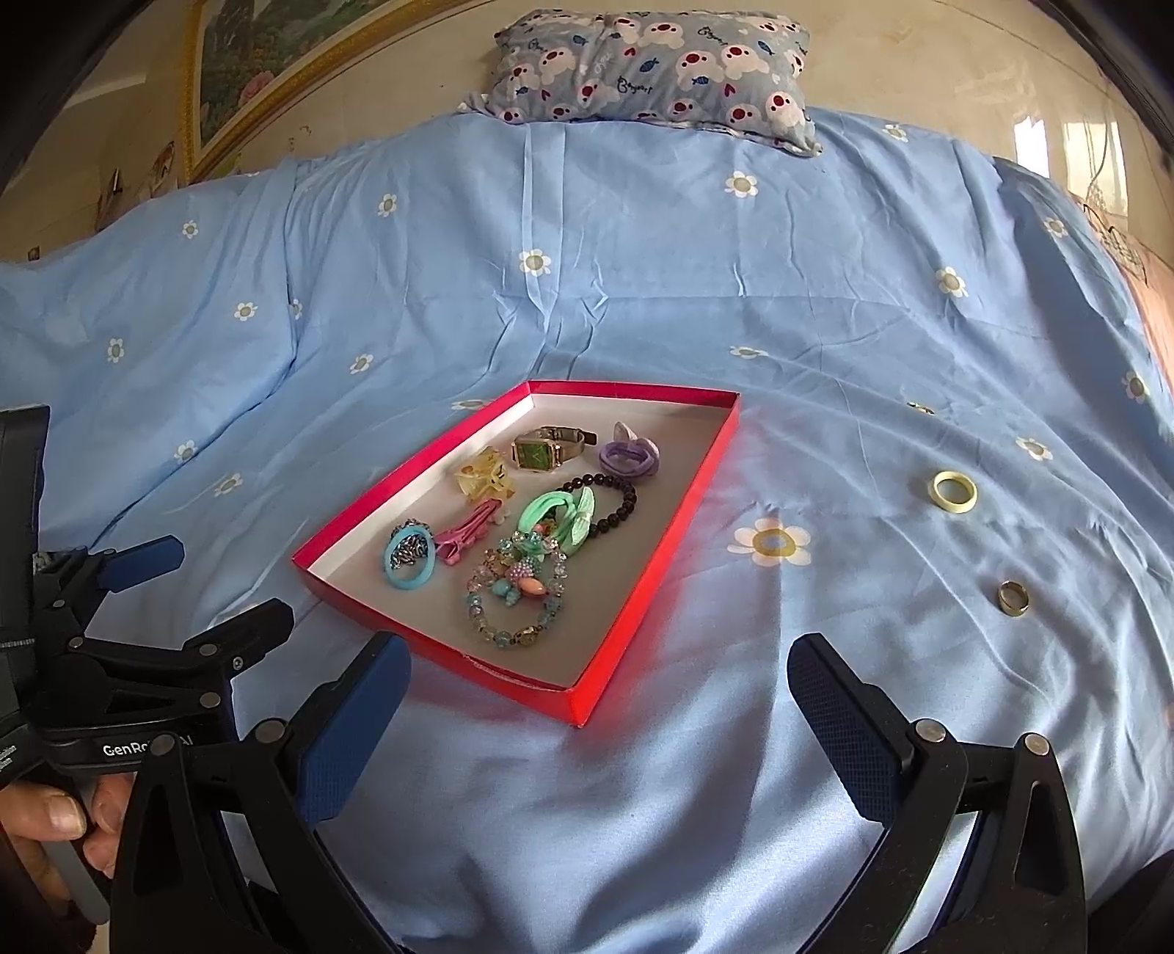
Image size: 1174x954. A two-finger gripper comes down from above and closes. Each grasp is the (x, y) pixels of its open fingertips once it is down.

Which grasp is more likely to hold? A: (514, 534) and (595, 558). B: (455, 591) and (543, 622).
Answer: A

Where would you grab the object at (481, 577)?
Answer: [[503, 534], [603, 585]]

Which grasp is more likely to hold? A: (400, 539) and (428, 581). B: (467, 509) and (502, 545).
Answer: A

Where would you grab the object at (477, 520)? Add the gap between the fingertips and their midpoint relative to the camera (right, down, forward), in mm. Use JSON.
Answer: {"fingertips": [[440, 525], [495, 551]], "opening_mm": 56, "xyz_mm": [-81, 21, 271]}

